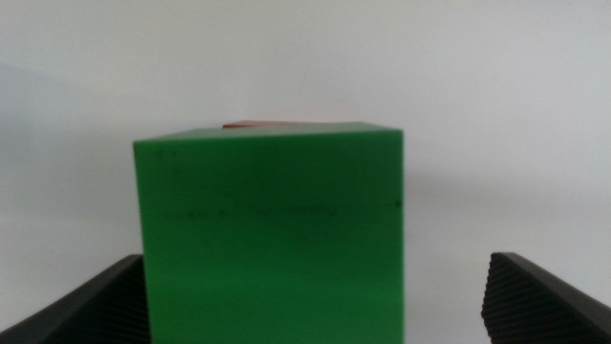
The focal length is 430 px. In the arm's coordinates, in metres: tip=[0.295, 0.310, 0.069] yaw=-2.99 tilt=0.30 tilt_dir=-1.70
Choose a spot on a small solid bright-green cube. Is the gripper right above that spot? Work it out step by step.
Small solid bright-green cube: at (272, 200)
Going straight down, the gripper lands at: (325, 290)
Error right in the image ≈ -0.014 m
Error up in the image ≈ 0.028 m
Image right, in the arm's axes = (cos(yaw), sin(yaw)) = (cos(-2.99), sin(-2.99)) = (-0.989, -0.151)
Image up, in the arm's axes = (-sin(yaw), cos(yaw)) = (0.151, -0.989)
Move = error right × image right + error up × image up = -0.014 × (-0.989, -0.151) + 0.028 × (0.151, -0.989) = (0.018, -0.026) m
Target = tip + move = (0.295, 0.310) + (0.018, -0.026) = (0.313, 0.284) m
Distance to move = √(0.018² + (-0.026)²) = 0.032 m
Lined up (within 0.02 m)? 0.032 ≥ 0.02, so no
